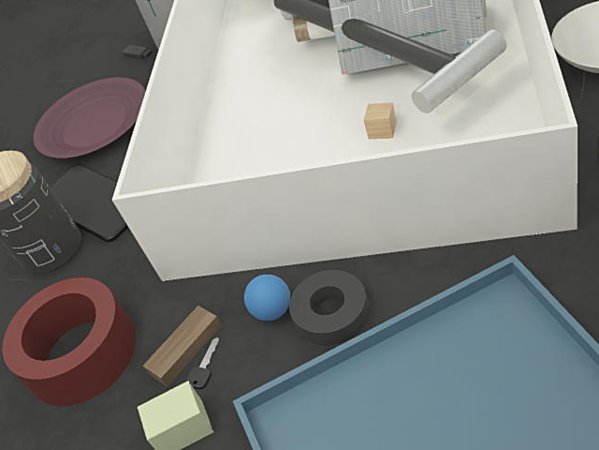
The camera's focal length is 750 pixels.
If you measured straight from the spot at pixel (182, 438) to the spot at pixel (585, 7) with a ruler, what would you get? Answer in centimeters. Tell me briefly. -> It comes to 62.8 centimeters.
Can you tell how far the jar at pixel (22, 212) is from the camera? Answer in centimeters. Tell me briefly. -> Estimated at 75.1 centimeters.
The spot at pixel (25, 335) or the spot at pixel (585, 7), farther from camera? Tell me briefly. -> Looks like the spot at pixel (585, 7).
Is the spot at pixel (182, 438) or is the block at pixel (380, 120) the farther one from the camera? Tell me briefly. -> The more distant is the block at pixel (380, 120).
Does the spot at pixel (431, 67) appear deeper in the image than the spot at pixel (531, 315)? (Y/N) -> Y
Compute the depth difference, the spot at pixel (429, 187) minus the spot at pixel (597, 414). Answer in centimeters. Tell me briefly. -> Roughly 9.3 centimeters farther from the camera.
If you measured straight from the block at pixel (380, 120) to the jar at pixel (22, 212) with a ruler, what would you get? Answer in centimeters. Tell me briefly. -> The distance is about 38.3 centimeters.
